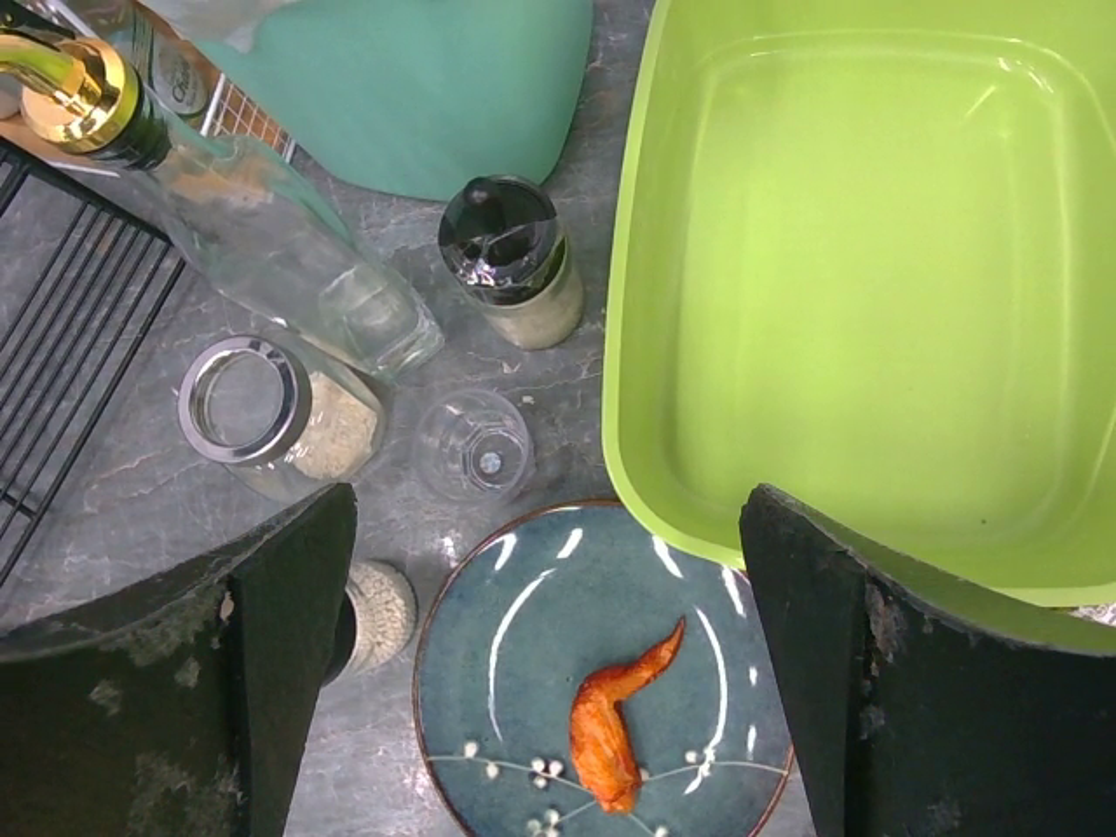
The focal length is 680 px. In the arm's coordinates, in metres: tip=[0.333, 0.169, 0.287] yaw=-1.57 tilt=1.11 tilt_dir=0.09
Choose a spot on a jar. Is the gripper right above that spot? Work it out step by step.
Jar: at (272, 410)
Spot straight below the gripper: (623, 543)
Gap right in the image ~ -0.171 m
Gap up in the image ~ 0.067 m
Image right, in the arm's axes = (cos(yaw), sin(yaw)) = (cos(-1.57), sin(-1.57)) = (0.001, -1.000)
Image up, in the arm's axes = (-sin(yaw), cos(yaw)) = (1.000, 0.001)
Move = gap right * image right + gap up * image up = -0.171 * (0.001, -1.000) + 0.067 * (1.000, 0.001) = (0.067, 0.171) m
Target = tip + move = (0.333, 0.169) + (0.067, 0.171) = (0.400, 0.340) m
Distance to move = sqrt(0.067**2 + 0.171**2) = 0.184 m
Lined up (within 0.02 m)? 0.184 >= 0.02, so no
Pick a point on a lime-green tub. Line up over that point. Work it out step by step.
Lime-green tub: at (862, 295)
Spot straight below the gripper: (623, 543)
Gap right in the image ~ 0.150 m
Gap up in the image ~ 0.145 m
Image right, in the arm's axes = (cos(yaw), sin(yaw)) = (cos(-1.57), sin(-1.57)) = (0.001, -1.000)
Image up, in the arm's axes = (-sin(yaw), cos(yaw)) = (1.000, 0.001)
Move = gap right * image right + gap up * image up = 0.150 * (0.001, -1.000) + 0.145 * (1.000, 0.001) = (0.145, -0.150) m
Target = tip + move = (0.333, 0.169) + (0.145, -0.150) = (0.478, 0.019) m
Distance to move = sqrt(0.145**2 + (-0.150)**2) = 0.209 m
Already lined up (within 0.02 m)? 0.209 >= 0.02, so no
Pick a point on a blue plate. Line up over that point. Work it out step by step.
Blue plate: at (571, 592)
Spot straight below the gripper: (623, 543)
Gap right in the image ~ -0.032 m
Gap up in the image ~ -0.028 m
Image right, in the arm's axes = (cos(yaw), sin(yaw)) = (cos(-1.57), sin(-1.57)) = (0.001, -1.000)
Image up, in the arm's axes = (-sin(yaw), cos(yaw)) = (1.000, 0.001)
Move = gap right * image right + gap up * image up = -0.032 * (0.001, -1.000) + (-0.028) * (1.000, 0.001) = (-0.028, 0.032) m
Target = tip + move = (0.333, 0.169) + (-0.028, 0.032) = (0.305, 0.201) m
Distance to move = sqrt((-0.028)**2 + 0.032**2) = 0.043 m
Already lined up (within 0.02 m)? 0.043 >= 0.02, so no
